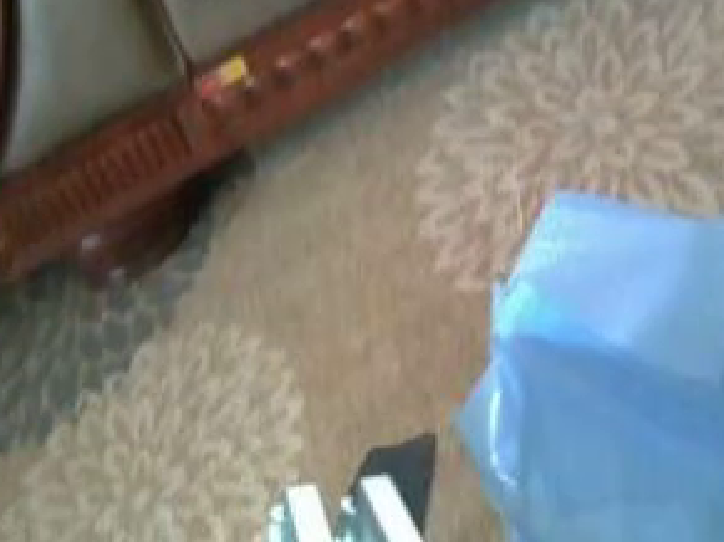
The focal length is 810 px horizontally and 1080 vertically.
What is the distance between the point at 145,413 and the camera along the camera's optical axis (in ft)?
3.03

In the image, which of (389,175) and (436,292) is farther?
(389,175)

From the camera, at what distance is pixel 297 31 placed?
3.053ft

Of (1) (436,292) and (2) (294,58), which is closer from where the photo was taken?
(1) (436,292)

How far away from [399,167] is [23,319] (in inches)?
19.28

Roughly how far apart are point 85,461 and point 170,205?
0.25 m

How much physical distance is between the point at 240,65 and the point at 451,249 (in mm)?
282

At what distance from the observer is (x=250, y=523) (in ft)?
2.57

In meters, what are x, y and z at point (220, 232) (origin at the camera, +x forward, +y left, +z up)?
(1.052, 0.166, 0.038)

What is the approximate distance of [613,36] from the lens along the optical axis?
95.8 centimetres

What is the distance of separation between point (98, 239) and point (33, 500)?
0.774 feet

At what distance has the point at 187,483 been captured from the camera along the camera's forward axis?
2.765 feet

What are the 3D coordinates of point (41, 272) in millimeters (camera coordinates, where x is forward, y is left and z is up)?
(1149, 400, 2)

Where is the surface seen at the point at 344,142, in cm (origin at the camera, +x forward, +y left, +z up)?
(105.2, 1.7, 12.3)

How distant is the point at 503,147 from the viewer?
0.93m

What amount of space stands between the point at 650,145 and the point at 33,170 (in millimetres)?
665

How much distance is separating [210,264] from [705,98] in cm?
59.6

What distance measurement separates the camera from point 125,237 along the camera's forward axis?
1.04m

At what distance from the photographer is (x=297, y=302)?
0.93 metres

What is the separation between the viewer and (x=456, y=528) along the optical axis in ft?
2.25
